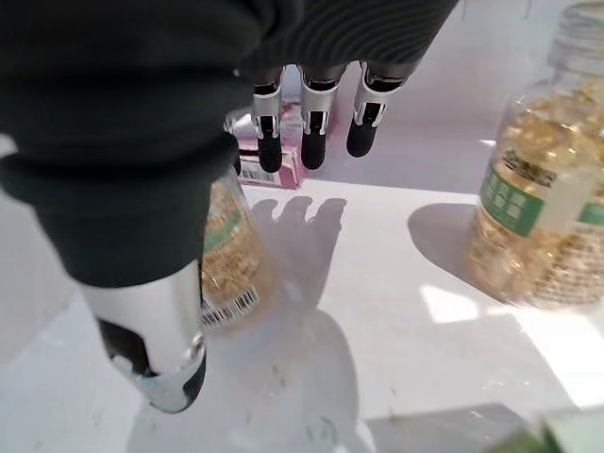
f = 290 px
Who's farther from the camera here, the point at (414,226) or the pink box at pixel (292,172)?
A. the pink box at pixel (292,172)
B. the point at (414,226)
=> A.
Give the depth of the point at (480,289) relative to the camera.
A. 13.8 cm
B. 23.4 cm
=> A.
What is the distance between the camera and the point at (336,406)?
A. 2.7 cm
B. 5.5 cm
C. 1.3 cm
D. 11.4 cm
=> D.
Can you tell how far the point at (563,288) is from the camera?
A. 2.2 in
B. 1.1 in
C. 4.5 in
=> C.
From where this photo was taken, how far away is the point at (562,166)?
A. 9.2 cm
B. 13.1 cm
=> A.
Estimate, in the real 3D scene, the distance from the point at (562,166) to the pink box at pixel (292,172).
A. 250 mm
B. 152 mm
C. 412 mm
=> B.
